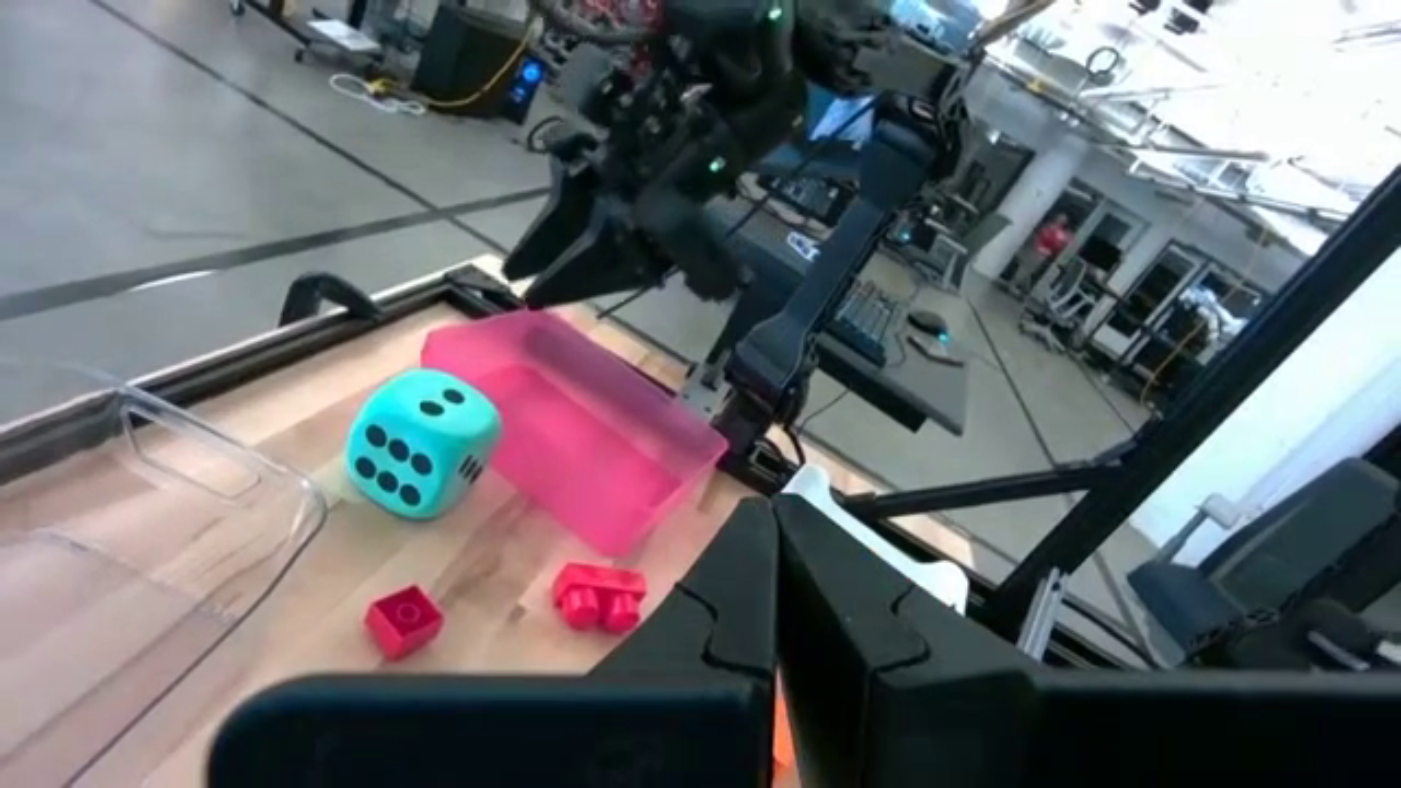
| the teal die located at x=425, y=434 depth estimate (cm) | 48.7 |
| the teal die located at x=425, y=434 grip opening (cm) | 9.3 |
